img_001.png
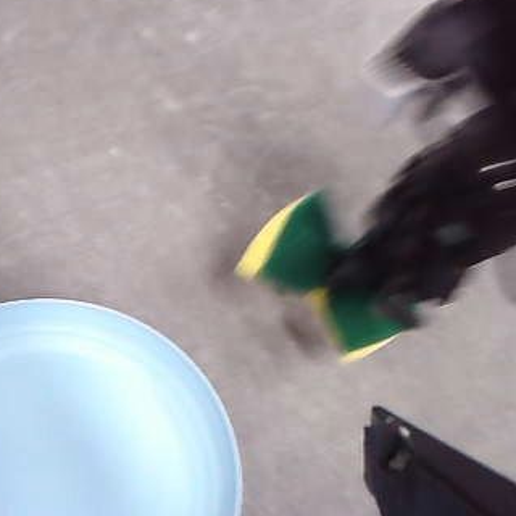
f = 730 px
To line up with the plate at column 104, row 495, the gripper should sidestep left.
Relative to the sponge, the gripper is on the left.
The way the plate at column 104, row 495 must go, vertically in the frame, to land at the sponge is up.
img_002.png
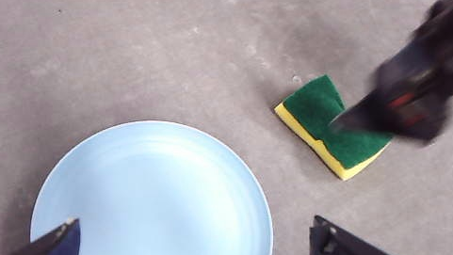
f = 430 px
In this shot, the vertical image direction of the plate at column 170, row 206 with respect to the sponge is down.
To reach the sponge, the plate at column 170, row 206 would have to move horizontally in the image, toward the right.
